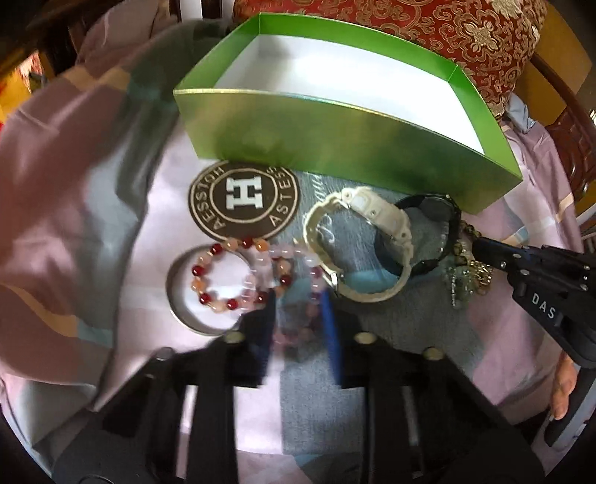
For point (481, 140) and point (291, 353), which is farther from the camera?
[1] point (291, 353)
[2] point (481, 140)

2

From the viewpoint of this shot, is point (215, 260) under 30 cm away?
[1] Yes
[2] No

1

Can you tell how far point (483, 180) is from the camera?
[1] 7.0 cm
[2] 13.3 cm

2

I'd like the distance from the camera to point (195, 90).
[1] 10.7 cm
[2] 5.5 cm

1

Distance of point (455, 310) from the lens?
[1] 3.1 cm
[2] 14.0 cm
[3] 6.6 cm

2

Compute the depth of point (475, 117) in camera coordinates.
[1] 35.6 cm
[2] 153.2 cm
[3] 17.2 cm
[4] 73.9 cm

3

